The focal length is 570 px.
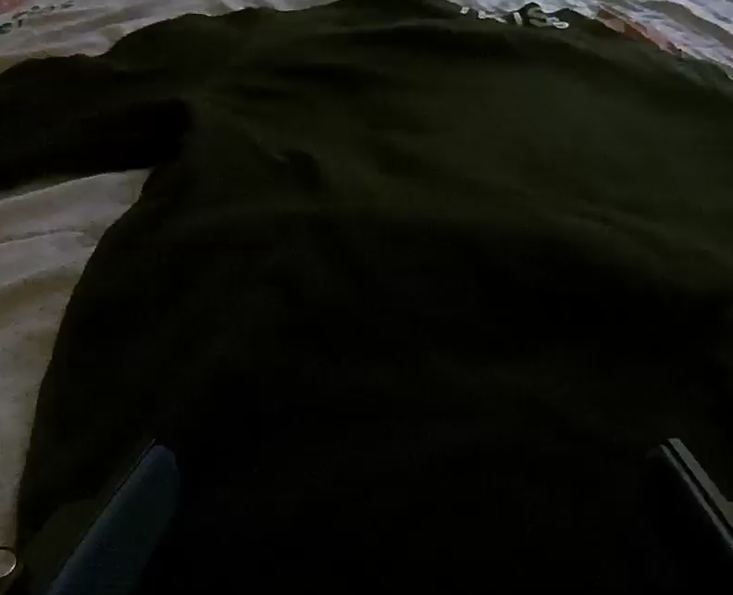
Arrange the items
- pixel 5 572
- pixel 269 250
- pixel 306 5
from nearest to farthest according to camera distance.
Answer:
pixel 5 572, pixel 269 250, pixel 306 5

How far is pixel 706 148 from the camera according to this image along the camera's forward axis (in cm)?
29.8

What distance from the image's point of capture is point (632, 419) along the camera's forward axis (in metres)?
0.167

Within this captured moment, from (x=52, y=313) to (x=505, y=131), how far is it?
0.746 feet

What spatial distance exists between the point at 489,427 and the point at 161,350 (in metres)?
0.103

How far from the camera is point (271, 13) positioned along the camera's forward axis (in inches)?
14.05

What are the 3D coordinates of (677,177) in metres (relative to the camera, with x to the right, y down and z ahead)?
(0.166, -0.065, 0.270)

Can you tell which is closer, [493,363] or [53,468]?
[53,468]

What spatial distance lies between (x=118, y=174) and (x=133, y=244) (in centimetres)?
7.2

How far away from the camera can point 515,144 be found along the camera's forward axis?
0.272 meters

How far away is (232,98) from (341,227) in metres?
0.120

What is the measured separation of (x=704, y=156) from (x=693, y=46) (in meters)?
0.211

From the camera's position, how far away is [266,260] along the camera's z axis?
0.200 metres

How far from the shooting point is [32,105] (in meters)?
0.273

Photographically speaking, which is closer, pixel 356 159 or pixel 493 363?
pixel 493 363

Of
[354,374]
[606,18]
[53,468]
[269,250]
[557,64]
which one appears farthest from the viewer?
[606,18]

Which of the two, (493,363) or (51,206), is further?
(51,206)

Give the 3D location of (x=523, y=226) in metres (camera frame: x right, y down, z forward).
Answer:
(0.063, -0.029, 0.223)

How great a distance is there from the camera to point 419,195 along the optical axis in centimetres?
23.4

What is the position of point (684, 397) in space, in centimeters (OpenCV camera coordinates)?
(10.9, 3.5, 17.3)

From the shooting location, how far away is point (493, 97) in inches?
11.87

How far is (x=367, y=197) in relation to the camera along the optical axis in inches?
9.04

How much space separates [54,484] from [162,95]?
212 mm
